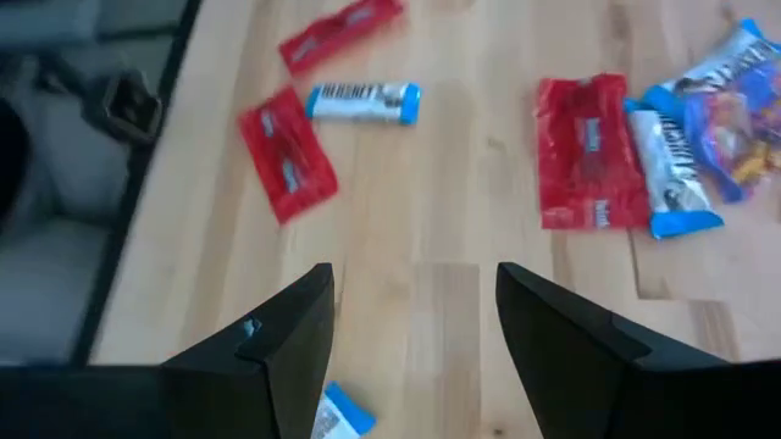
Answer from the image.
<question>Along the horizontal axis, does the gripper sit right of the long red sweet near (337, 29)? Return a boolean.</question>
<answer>true</answer>
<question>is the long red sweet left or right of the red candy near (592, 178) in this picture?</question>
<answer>left</answer>
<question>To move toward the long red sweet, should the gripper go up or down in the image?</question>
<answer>up</answer>
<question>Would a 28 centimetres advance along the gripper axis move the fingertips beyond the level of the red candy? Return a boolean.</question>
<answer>true</answer>
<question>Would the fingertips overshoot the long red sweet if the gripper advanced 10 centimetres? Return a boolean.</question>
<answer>false</answer>
